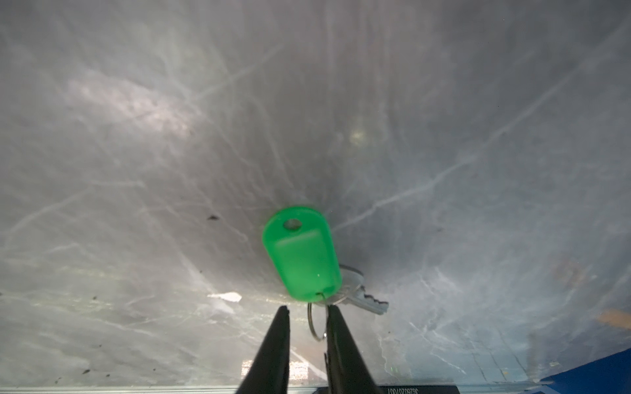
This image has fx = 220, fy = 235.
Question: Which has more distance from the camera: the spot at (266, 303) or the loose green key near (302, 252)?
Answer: The spot at (266, 303) is more distant.

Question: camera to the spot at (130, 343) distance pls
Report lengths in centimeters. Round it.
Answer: Roughly 11 centimeters from the viewpoint.

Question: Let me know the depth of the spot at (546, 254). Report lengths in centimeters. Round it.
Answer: I'd say 10 centimeters.

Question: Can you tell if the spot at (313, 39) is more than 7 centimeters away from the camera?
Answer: No

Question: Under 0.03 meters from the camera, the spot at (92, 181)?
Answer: No

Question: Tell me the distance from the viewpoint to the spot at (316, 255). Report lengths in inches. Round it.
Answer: Maybe 3 inches.

